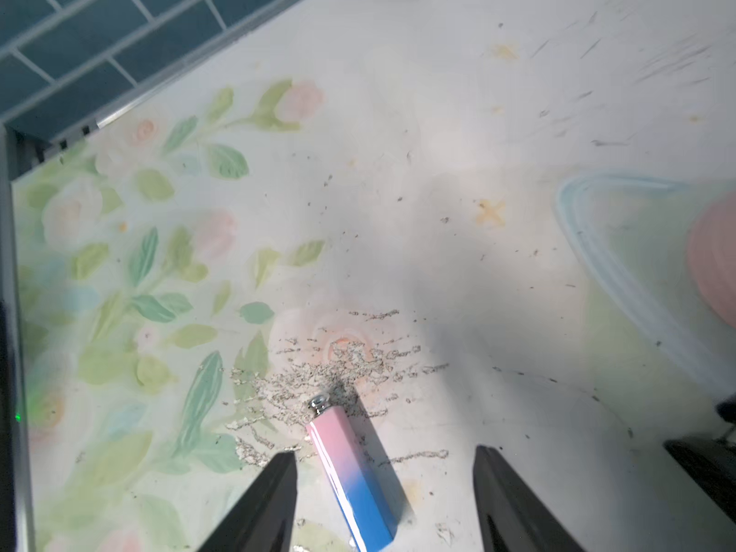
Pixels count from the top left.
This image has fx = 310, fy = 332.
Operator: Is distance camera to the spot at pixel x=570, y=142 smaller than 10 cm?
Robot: No
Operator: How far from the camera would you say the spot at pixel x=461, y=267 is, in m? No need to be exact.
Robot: About 0.21 m.
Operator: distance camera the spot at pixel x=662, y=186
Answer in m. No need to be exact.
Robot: The spot at pixel x=662, y=186 sits about 0.20 m away.
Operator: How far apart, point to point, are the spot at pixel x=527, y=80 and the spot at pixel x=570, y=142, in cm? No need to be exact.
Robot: About 6 cm, straight-line.
